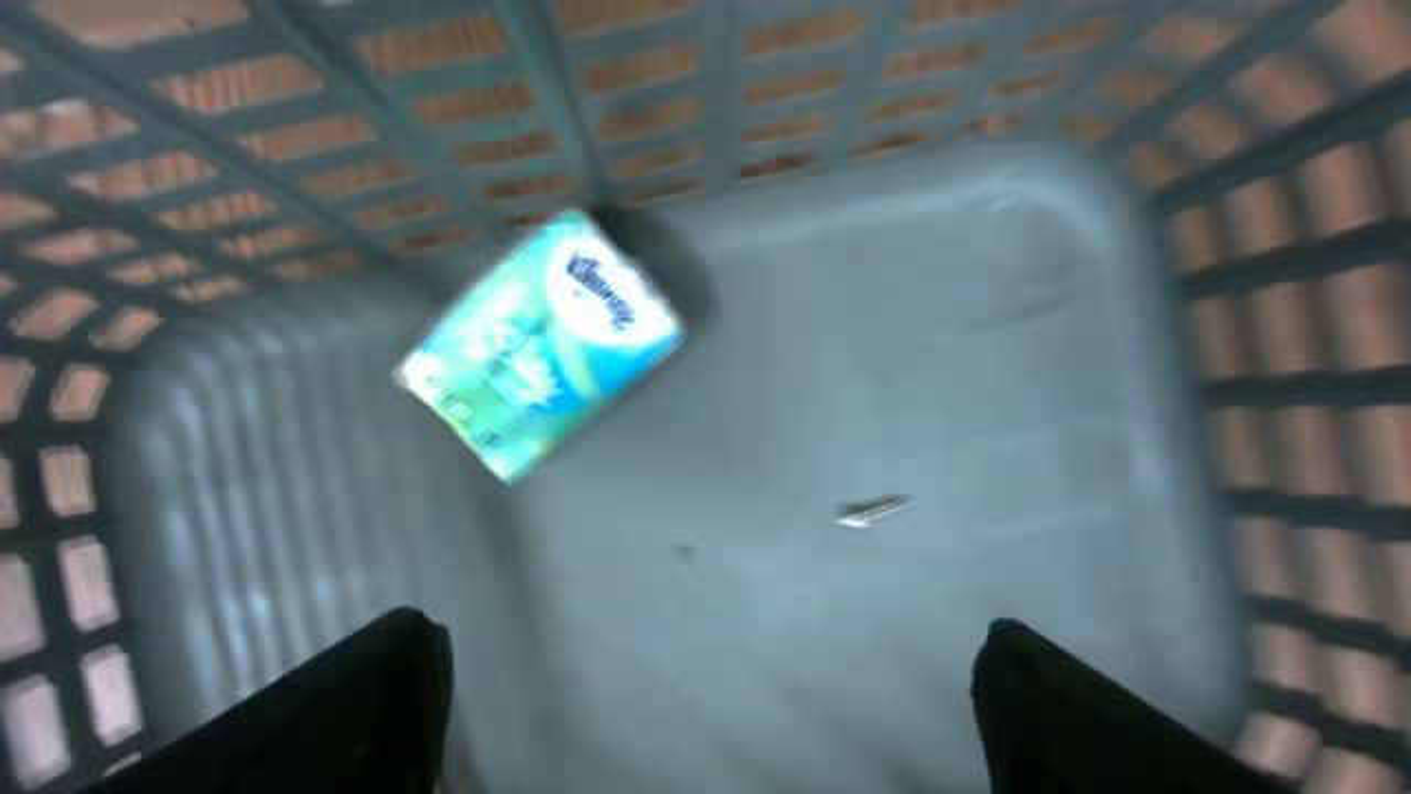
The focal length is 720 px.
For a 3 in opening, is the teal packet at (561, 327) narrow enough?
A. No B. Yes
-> B. Yes
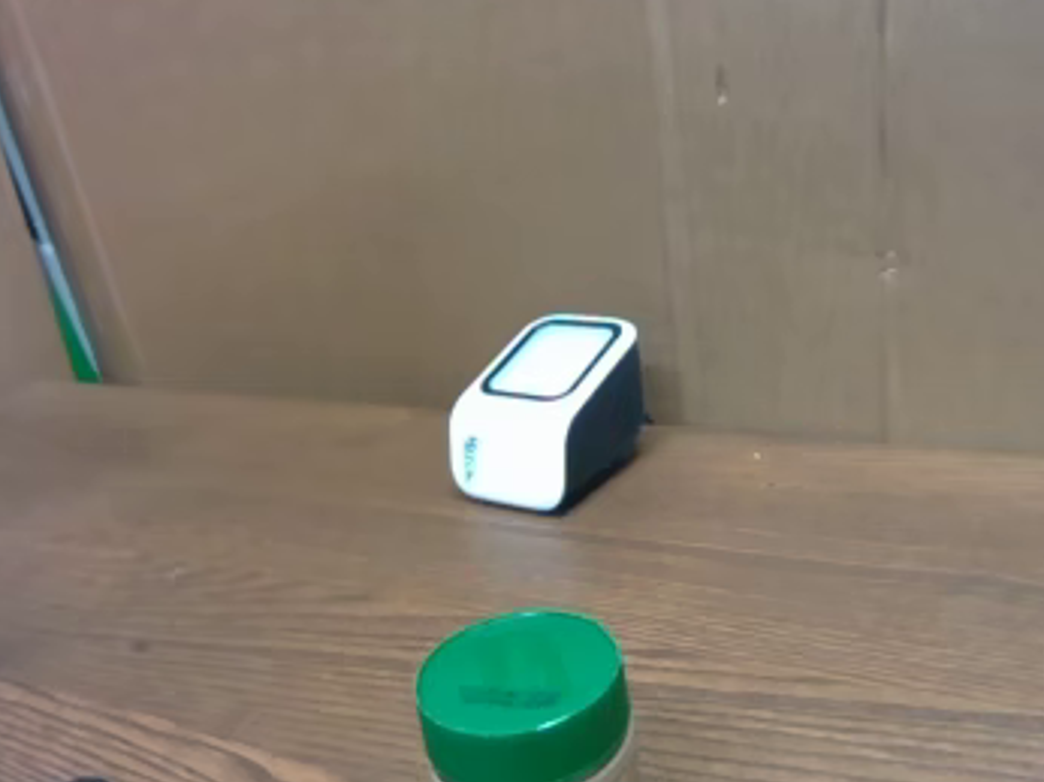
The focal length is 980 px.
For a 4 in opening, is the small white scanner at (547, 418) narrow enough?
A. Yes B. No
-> B. No
